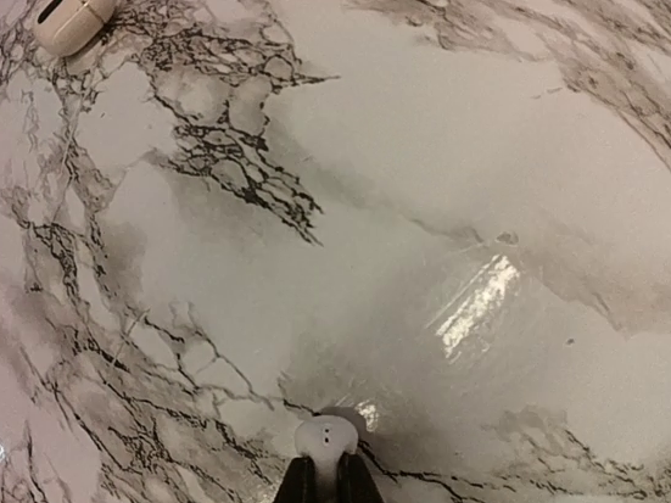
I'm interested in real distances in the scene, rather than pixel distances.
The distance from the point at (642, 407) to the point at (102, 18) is 26.5 cm.
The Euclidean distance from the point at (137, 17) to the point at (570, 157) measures 19.6 cm.
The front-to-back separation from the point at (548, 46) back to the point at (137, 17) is 4.3 cm.
